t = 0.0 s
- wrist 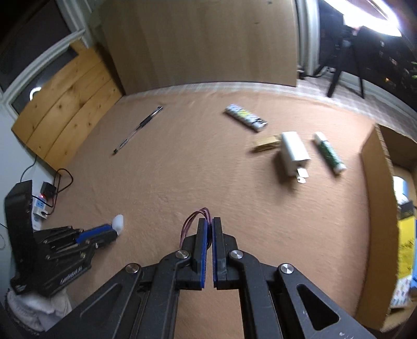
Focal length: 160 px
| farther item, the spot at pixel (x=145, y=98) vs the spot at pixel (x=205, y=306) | The spot at pixel (x=145, y=98) |
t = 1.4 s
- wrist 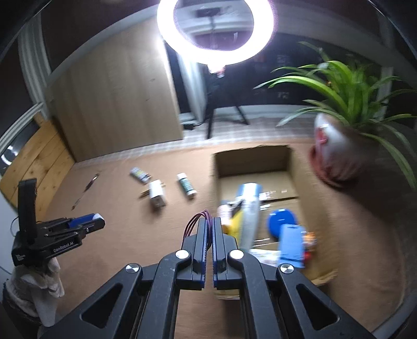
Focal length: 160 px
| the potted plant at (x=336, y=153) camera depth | 23 centimetres |
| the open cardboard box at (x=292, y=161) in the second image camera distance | 30 centimetres |
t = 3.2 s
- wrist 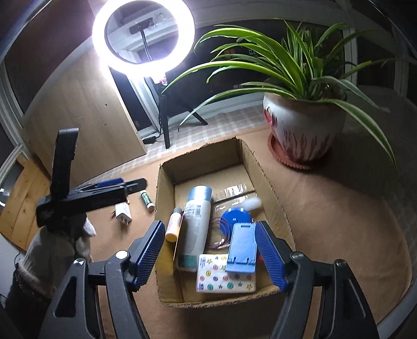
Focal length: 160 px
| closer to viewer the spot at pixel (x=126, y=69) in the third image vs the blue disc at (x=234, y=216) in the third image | The blue disc at (x=234, y=216) in the third image |
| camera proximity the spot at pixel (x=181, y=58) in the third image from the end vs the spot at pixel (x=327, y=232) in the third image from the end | The spot at pixel (x=327, y=232) in the third image from the end |
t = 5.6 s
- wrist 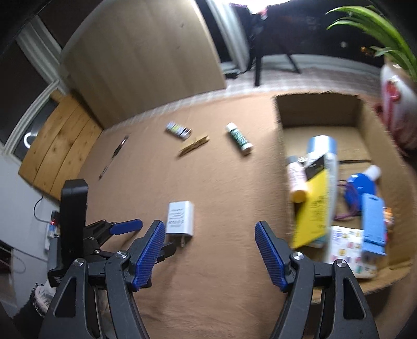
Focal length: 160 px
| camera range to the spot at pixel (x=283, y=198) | 20 centimetres |
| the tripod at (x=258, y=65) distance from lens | 30 centimetres |
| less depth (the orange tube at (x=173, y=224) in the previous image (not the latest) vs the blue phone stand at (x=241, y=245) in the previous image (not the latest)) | The blue phone stand |
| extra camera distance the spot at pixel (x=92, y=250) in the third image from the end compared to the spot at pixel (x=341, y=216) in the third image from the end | 4 centimetres |
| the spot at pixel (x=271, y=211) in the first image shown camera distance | 18 centimetres |
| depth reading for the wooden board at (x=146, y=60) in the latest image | 33 centimetres |
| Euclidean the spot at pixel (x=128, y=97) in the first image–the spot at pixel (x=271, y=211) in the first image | 57 centimetres |
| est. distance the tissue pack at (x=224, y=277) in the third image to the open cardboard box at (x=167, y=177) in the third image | 22 centimetres |
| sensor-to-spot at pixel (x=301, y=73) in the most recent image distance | 31 centimetres |
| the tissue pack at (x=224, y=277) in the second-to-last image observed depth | 17 centimetres |
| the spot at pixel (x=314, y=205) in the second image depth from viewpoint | 22 centimetres |
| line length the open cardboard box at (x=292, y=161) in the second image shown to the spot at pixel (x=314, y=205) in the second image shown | 11 centimetres |
